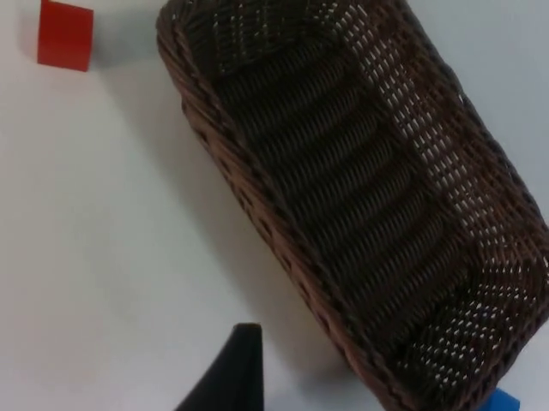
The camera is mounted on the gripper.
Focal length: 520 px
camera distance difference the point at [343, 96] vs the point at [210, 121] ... 119 mm.
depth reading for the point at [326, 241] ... 372 mm.
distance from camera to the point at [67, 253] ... 304 mm.
